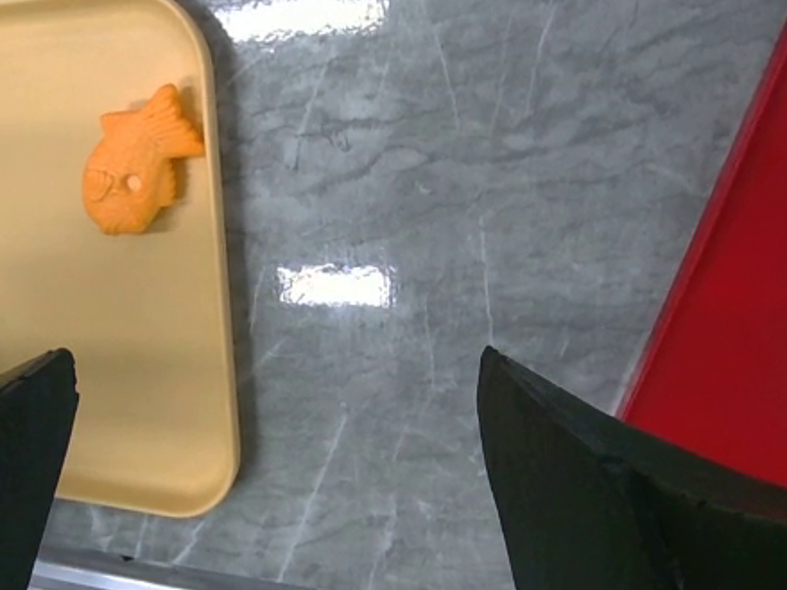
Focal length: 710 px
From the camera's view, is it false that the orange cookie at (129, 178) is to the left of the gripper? no
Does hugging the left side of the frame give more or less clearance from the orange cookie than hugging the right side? less
